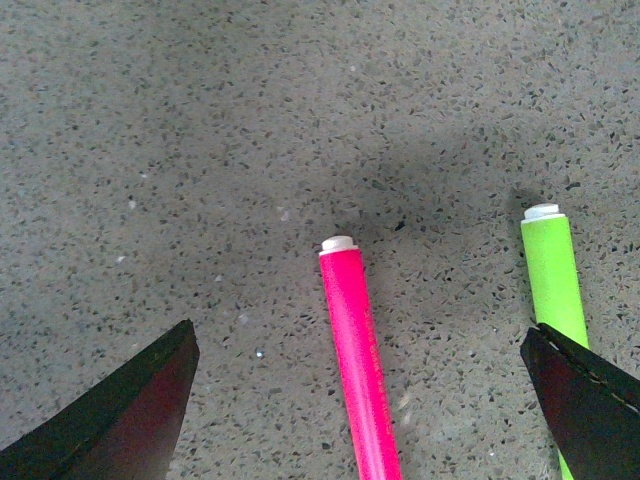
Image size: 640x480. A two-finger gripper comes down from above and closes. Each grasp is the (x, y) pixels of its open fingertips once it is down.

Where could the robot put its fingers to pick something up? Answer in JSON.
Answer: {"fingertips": [[492, 277], [600, 265]]}

